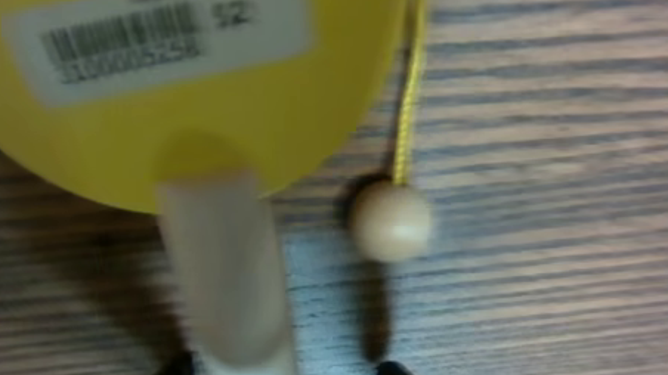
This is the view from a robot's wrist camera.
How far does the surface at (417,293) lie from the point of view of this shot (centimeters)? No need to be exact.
roughly 9 centimeters
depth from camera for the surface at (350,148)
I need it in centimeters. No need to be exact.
roughly 7 centimeters
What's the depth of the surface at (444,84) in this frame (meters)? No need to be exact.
roughly 0.07 meters
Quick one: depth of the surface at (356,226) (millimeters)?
roughly 73 millimeters
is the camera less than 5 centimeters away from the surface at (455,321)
no
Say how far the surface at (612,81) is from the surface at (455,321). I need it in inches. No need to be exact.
roughly 2 inches
